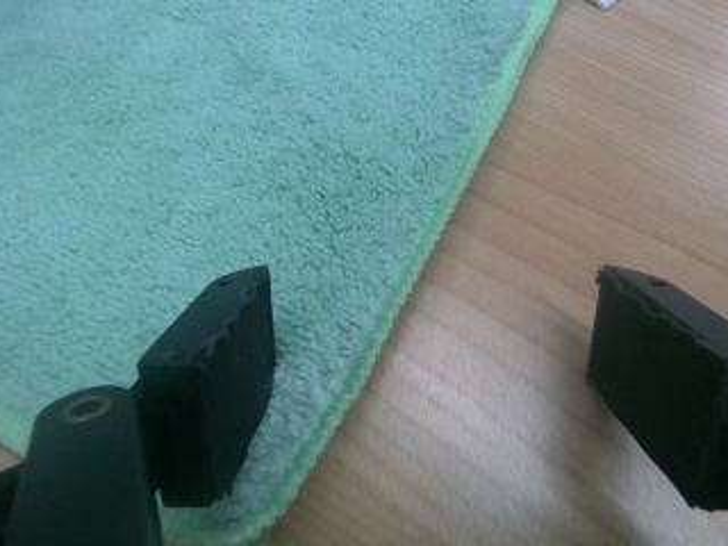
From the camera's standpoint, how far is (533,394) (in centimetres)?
10.1

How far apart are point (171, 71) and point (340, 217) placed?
0.250 feet

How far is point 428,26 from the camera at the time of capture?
14.8 centimetres

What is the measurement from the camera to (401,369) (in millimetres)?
105

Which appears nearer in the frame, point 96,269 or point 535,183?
point 96,269

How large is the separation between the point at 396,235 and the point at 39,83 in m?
0.12

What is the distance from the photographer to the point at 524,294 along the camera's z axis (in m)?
0.11

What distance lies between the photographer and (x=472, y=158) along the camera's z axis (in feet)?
0.39

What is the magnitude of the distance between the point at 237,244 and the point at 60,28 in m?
0.11

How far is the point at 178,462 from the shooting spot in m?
0.07

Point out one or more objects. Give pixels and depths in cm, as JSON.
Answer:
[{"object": "towel", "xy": [135, 160], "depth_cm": 12.4}]

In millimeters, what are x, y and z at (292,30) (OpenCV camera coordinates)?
(-22, -74, 151)

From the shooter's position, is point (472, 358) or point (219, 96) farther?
point (219, 96)

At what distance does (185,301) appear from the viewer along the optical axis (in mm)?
100

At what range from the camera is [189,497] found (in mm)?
68

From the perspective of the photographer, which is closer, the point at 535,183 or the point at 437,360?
the point at 437,360

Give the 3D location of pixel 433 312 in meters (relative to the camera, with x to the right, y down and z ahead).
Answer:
(0.016, 0.009, 0.111)

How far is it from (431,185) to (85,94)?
10.1cm
